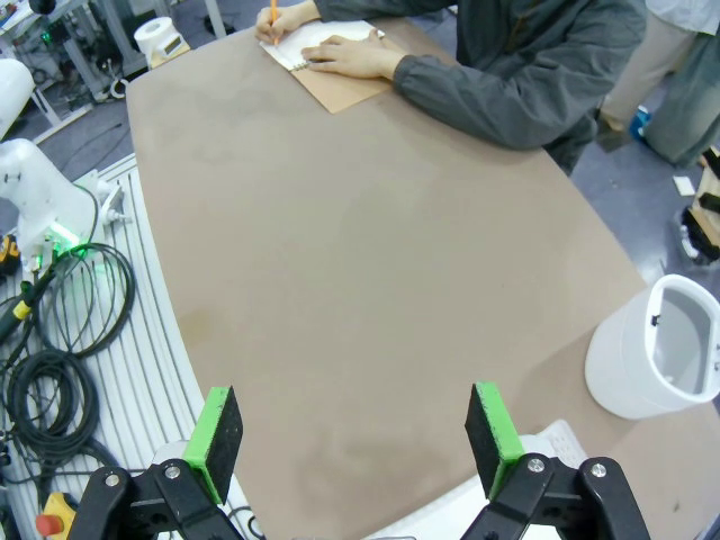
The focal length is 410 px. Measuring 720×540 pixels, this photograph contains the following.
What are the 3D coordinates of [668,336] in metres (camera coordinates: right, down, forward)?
(0.382, 0.069, 0.402)

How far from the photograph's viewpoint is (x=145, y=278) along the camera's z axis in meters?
0.67

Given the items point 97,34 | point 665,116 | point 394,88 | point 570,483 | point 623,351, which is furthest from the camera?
point 97,34

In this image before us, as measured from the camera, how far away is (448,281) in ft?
1.64

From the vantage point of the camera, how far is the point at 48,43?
1674 mm

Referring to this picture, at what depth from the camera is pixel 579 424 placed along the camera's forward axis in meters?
0.42

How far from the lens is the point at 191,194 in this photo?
1.849 feet

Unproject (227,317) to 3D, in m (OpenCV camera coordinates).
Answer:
(-0.165, 0.045, 0.487)

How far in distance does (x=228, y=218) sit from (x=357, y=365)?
0.27 meters

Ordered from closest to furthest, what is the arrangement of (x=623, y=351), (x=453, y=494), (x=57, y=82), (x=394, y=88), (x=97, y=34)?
(x=623, y=351) < (x=453, y=494) < (x=394, y=88) < (x=97, y=34) < (x=57, y=82)

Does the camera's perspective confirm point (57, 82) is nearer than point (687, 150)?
No

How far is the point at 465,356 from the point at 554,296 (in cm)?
14.6

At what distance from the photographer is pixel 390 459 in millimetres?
417

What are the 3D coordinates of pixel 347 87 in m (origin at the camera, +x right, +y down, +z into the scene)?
(-0.024, -0.330, 0.641)

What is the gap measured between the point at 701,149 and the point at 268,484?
233.5 cm

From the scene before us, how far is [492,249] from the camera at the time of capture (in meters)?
0.52

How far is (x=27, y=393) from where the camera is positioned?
557mm

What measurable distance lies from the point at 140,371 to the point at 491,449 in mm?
651

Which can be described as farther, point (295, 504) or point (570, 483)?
point (295, 504)

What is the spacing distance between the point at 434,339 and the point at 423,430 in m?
0.11

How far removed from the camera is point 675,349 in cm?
39.5

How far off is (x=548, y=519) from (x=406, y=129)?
59.4cm

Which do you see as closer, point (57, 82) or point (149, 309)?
point (149, 309)
